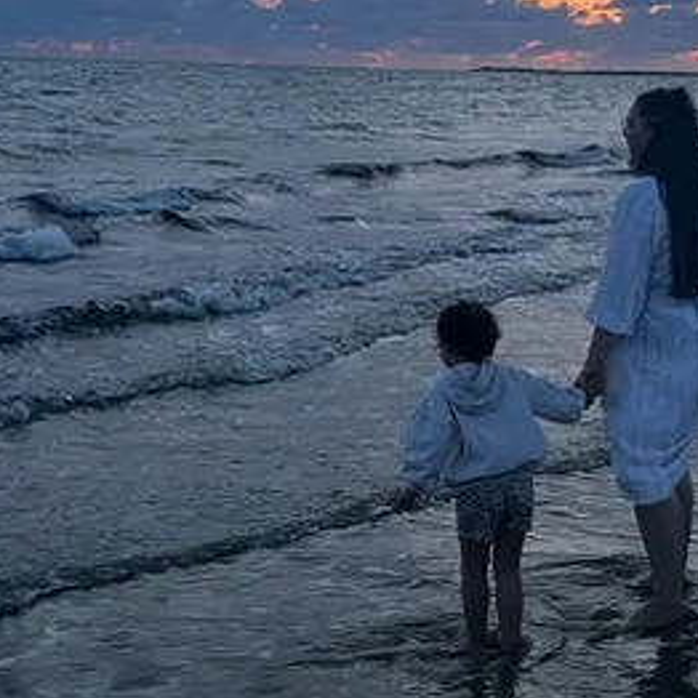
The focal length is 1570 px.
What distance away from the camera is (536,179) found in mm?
37302

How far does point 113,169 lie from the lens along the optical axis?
38.0 meters

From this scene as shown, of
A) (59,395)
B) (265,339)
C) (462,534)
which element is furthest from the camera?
(265,339)

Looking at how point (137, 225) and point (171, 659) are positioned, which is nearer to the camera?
point (171, 659)

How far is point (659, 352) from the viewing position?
6552 mm

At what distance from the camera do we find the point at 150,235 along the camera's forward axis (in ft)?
80.7

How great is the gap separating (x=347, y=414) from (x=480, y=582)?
17.1 ft

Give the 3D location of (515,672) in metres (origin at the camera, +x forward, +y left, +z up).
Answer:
(6.26, -0.67, -1.29)

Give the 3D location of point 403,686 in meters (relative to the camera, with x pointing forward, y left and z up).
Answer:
(6.21, -0.22, -1.32)

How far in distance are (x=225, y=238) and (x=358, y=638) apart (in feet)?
59.3

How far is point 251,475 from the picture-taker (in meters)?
9.89

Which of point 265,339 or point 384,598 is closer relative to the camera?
point 384,598

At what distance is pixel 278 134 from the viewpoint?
175ft

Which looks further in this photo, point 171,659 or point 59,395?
point 59,395

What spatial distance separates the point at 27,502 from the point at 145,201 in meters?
20.3

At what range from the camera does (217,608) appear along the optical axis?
24.1ft

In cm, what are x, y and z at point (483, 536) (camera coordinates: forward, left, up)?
(634, -54, -76)

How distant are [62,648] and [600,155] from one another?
40.5 metres

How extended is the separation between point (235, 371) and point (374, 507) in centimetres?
439

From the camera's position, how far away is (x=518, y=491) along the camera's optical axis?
628 cm

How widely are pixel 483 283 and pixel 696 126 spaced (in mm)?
12230

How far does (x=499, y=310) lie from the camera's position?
16.7m

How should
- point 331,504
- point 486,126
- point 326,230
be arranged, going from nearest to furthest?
point 331,504 → point 326,230 → point 486,126
